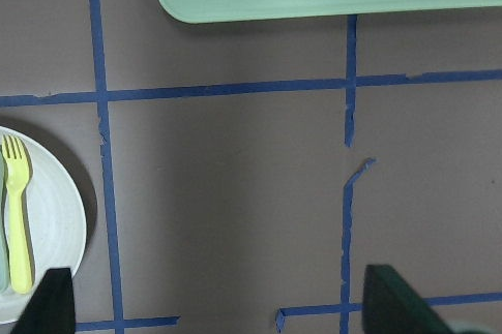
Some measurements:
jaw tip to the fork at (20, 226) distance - 356 mm.
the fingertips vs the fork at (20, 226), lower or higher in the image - Lower.
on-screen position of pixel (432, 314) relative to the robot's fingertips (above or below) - Below.
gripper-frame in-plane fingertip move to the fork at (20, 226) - Left by 176 mm; down by 88 mm.
